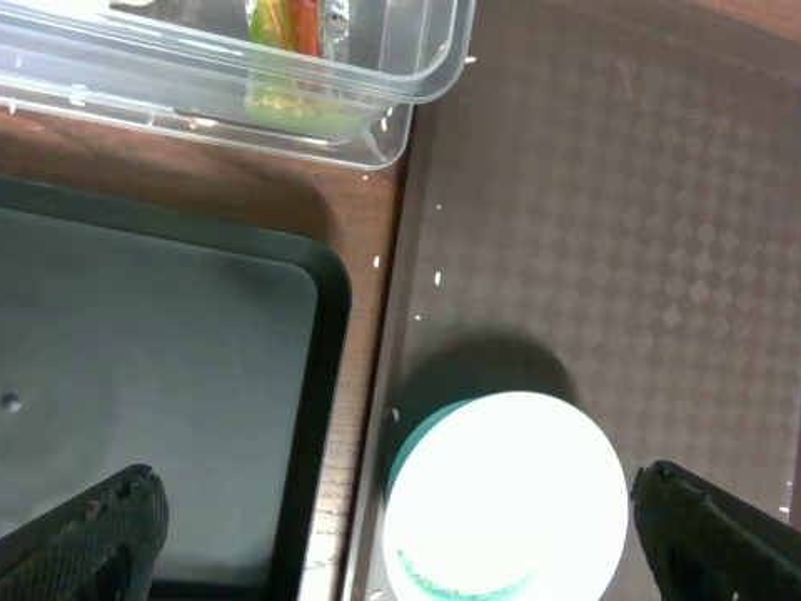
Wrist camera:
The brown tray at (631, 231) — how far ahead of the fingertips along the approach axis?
It's 0.23 m.
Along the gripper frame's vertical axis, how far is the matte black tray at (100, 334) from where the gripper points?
The gripper should go 0.05 m down.
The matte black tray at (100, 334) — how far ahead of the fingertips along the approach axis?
It's 0.14 m.
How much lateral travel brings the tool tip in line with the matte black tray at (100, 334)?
It's 0.13 m left.
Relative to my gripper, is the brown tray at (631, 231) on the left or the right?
Confirmed: right.
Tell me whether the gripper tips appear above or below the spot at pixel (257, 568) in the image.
The gripper tips appear above the spot at pixel (257, 568) in the image.
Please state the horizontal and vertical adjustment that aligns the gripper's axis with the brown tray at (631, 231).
Move the gripper 0.14 m right and 0.03 m down.
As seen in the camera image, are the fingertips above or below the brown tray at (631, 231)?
The fingertips appear below the brown tray at (631, 231) in the camera image.
